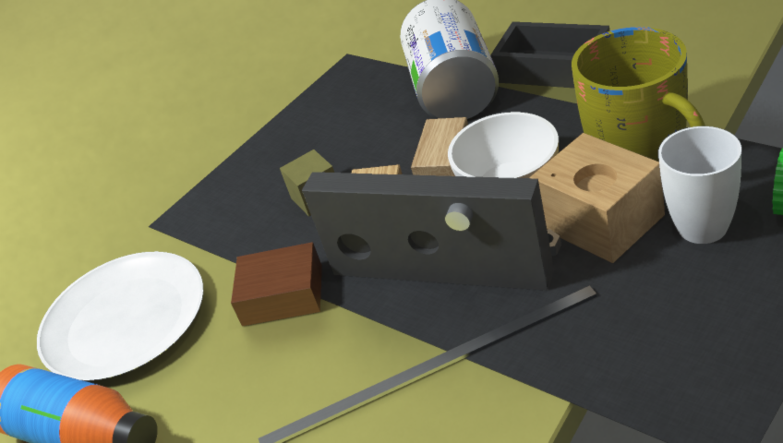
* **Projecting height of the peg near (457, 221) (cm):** 0.9
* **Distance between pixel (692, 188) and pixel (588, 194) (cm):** 7.3
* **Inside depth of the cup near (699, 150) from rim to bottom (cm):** 7.0
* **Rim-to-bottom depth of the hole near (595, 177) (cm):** 1.1
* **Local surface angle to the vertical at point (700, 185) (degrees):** 1
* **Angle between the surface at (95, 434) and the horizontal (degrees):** 53
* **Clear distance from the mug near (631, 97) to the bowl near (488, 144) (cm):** 2.2
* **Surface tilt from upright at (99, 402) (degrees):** 61
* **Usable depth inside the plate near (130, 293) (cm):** 1.0
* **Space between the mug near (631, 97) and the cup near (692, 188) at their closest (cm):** 0.7
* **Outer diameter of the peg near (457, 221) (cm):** 1.8
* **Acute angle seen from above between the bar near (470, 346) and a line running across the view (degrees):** 21
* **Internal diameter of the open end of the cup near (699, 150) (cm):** 5.1
